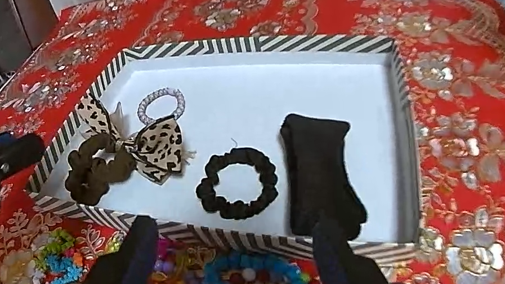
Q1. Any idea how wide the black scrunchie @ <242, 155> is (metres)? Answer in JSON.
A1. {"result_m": 0.063}

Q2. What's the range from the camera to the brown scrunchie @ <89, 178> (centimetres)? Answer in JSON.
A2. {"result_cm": 29.4}

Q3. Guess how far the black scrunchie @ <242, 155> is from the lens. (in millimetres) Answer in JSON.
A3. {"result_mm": 289}

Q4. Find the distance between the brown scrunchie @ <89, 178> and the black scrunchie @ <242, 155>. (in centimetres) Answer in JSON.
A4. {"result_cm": 14.1}

